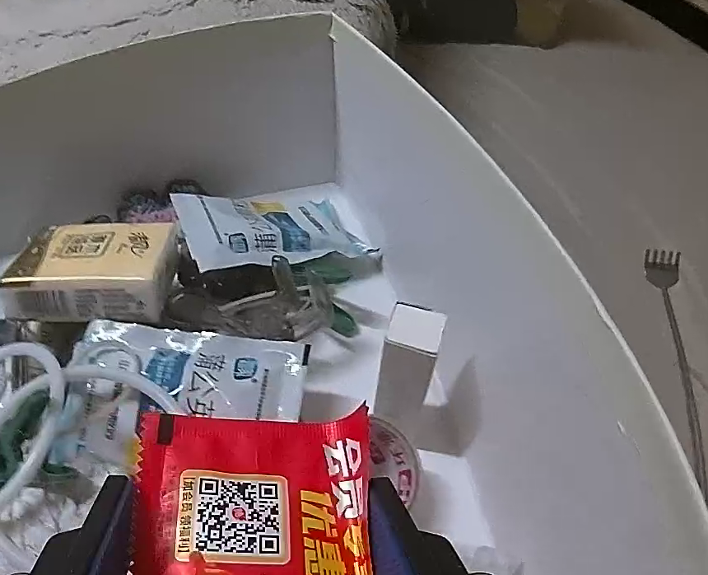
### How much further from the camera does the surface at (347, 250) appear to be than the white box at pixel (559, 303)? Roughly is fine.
134 mm.

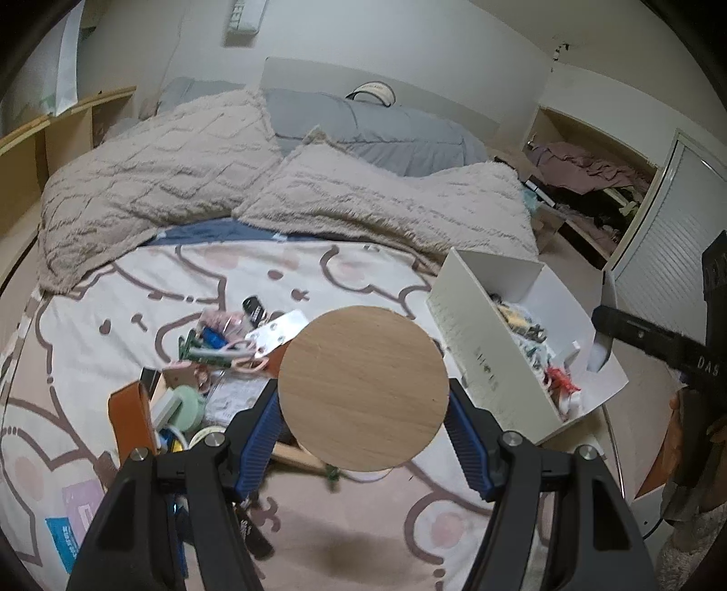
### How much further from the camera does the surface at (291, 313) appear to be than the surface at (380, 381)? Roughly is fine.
265 mm.

